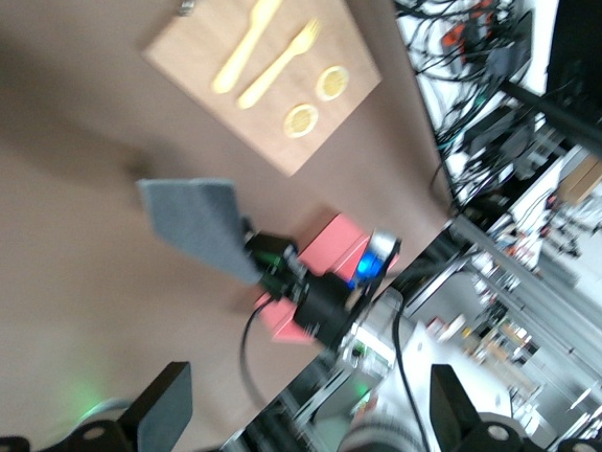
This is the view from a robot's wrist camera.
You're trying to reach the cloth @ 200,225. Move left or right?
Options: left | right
left
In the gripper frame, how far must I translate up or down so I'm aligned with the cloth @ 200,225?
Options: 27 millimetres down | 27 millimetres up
27 millimetres up
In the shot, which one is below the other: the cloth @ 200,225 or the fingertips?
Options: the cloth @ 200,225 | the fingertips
the fingertips
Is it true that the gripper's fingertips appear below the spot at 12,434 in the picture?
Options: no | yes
no
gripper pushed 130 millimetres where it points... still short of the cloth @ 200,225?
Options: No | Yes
Yes
